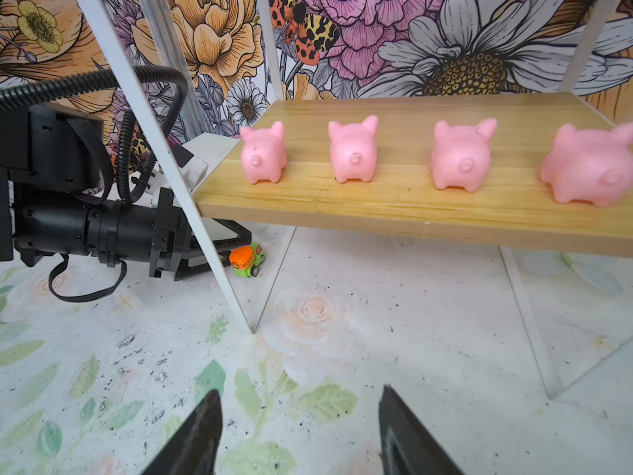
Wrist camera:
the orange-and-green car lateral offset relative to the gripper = 6.1 cm left.
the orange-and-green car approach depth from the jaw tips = 23.1 cm.
